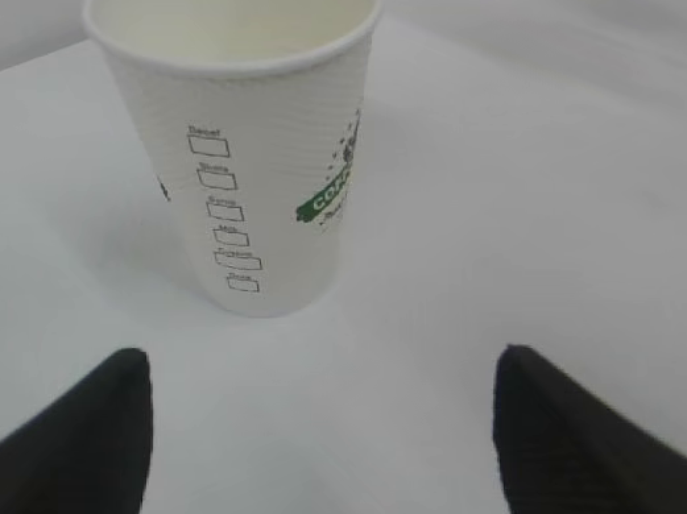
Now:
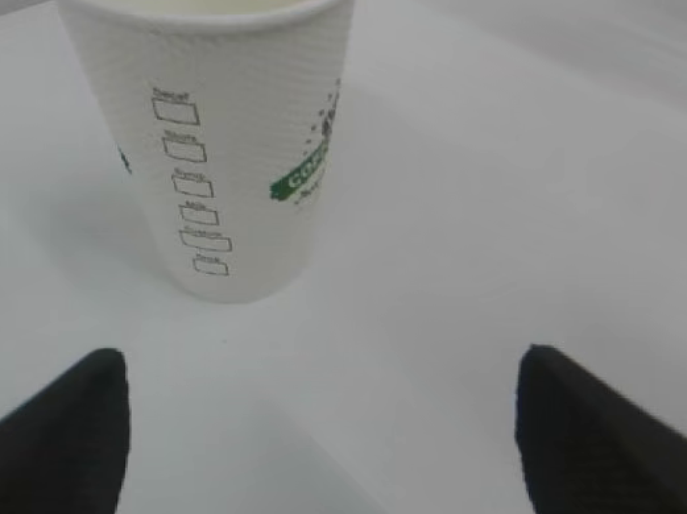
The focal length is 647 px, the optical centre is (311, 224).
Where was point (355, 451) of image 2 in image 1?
[381, 456]
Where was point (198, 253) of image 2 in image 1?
[231, 272]
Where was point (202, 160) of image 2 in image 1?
[233, 188]
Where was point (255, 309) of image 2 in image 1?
[285, 323]
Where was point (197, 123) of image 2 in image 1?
[228, 155]
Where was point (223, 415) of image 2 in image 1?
[257, 423]
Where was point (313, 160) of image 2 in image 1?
[335, 184]
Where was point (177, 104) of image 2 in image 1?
[210, 140]
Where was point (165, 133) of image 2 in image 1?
[200, 165]
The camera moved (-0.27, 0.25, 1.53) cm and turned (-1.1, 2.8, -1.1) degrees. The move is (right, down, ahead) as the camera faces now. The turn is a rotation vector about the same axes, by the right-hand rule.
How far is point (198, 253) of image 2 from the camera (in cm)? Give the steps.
Same point in image 1: (231, 272)
Lens distortion: small
Without the rotation = (231, 272) rotated by (1.1, -2.8, 1.1) degrees = (198, 258)
Parallax in y = 258 - 253 = 5 px, too small to triangulate
Estimated depth ≈ 21.8 cm
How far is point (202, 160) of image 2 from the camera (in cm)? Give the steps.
Same point in image 1: (233, 188)
Lens distortion: small
Without the rotation = (233, 188) rotated by (1.1, -2.8, 1.1) degrees = (201, 173)
Parallax in y = 173 - 160 = 13 px
Pixels from centre = 173 - 224 = -51 px
Depth = (focal length · move down - pixels from centre · move ahead) / parallax = (647 · 0.25 - (-51) · 1.53) / 13 = (161.75 - (-78.03)) / 13 = 239.78 / 13 = 18.4 cm
